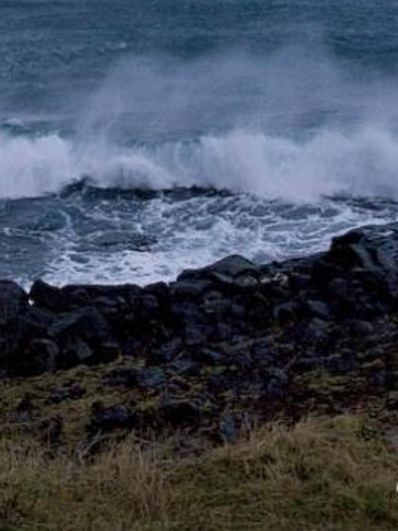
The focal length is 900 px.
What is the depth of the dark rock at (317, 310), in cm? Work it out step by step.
Edges: (305, 304), (329, 311)
True size ~ 25.3 cm
Size in pixels = sqrt((329 - 305)**2 + (311 - 304)**2) = 25 px
Distance = focal length * true size / size in pixels = 900 * 25.3 / 25 = 910.8 cm
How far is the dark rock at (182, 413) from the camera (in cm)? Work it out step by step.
Edges: (158, 411), (200, 411)
True size ~ 30.5 cm
Size in pixels = 200 - 158 = 42 px
Distance = focal length * true size / size in pixels = 900 * 30.5 / 42 = 653.6 cm
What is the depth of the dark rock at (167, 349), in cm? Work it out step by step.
Edges: (149, 361), (182, 342)
True size ~ 34.9 cm
Size in pixels = sqrt((182 - 149)**2 + (361 - 342)**2) = 38 px
Distance = focal length * true size / size in pixels = 900 * 34.9 / 38 = 826.6 cm
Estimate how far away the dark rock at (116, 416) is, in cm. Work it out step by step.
Edges: (89, 416), (138, 421)
True size ~ 35.7 cm
Size in pixels = sqrt((138 - 89)**2 + (421 - 416)**2) = 49 px
Distance = focal length * true size / size in pixels = 900 * 35.7 / 49 = 655.7 cm
